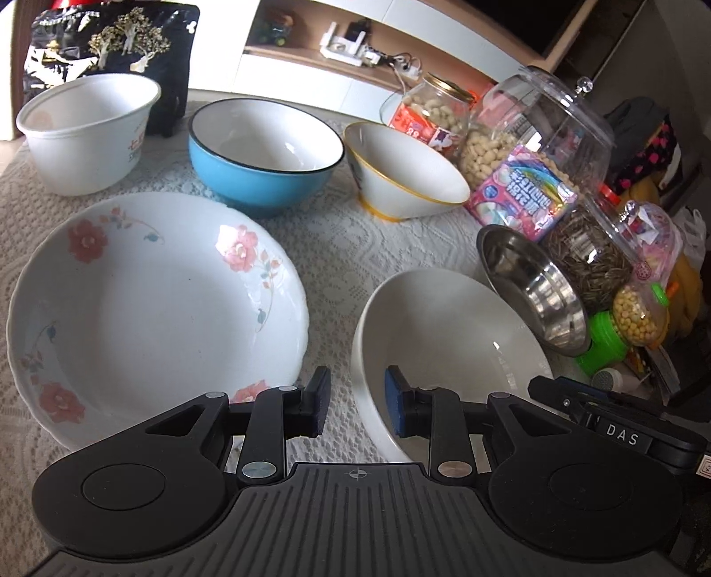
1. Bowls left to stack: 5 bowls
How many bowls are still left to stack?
5 bowls
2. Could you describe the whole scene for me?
Several bowls and a large flowered dish sit on a table with a pale, textured tablecloth, with a black gripper in the foreground. To the right are clear jars of snacks, a colourful packet and a shiny metal bowl. Behind the table are white cabinets with an open wooden shelf.
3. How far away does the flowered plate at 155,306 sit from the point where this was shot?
I'd estimate 19.0 centimetres.
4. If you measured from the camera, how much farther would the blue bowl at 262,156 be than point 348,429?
The blue bowl at 262,156 sits 10.3 centimetres further back.
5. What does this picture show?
It shows a black robotic gripper in front of a table set with assorted bowls, a floral dish and jars of snacks.
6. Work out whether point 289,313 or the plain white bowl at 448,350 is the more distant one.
The plain white bowl at 448,350 is deeper.
